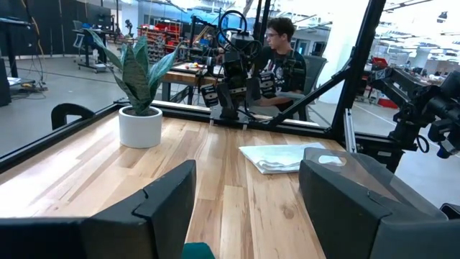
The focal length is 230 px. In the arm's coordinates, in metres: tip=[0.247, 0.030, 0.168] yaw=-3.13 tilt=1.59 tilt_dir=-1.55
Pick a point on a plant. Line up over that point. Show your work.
Plant: at (138, 83)
Spot straight below the gripper: below the picture
Offset right in the picture ≈ -0.204 m
Offset up in the picture ≈ 0.391 m
Picture right, in the arm's axes = (cos(yaw), sin(yaw)) = (cos(-3.13), sin(-3.13)) = (-1.000, -0.012)
Picture up, in the arm's axes = (-sin(yaw), cos(yaw)) = (0.012, -1.000)
Move = offset right × picture right + offset up × picture up = -0.204 × (-1.000, -0.012) + 0.391 × (0.012, -1.000) = (0.209, -0.389) m
Goal = tip + move = (0.247, 0.030) + (0.209, -0.389) = (0.456, -0.359) m
Distance to move = √(0.209² + (-0.389)²) = 0.442 m
Lined up before the move (within 0.02 m)? 0.442 ≥ 0.02, so no
